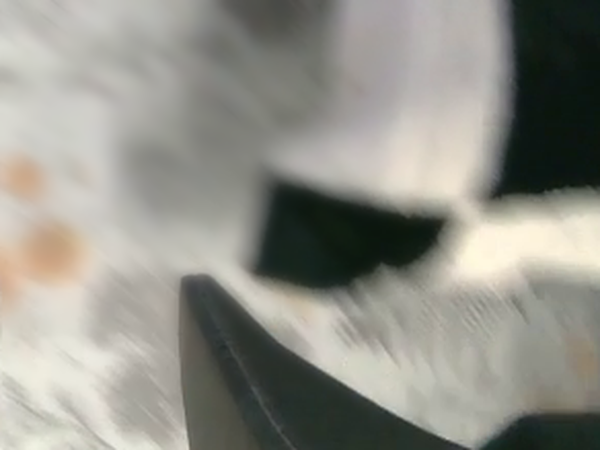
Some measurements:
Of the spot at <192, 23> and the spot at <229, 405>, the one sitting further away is the spot at <192, 23>.
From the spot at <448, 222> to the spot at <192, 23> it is nineteen centimetres.
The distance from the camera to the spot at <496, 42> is thirty-six centimetres.
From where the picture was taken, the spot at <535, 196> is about thirty-eight centimetres away.
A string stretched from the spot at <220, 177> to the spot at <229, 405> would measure thirty-eight centimetres.
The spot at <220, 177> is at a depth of forty-seven centimetres.
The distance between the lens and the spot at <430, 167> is thirty-five centimetres.
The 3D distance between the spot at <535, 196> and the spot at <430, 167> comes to five centimetres.
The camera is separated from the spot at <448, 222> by thirty-six centimetres.
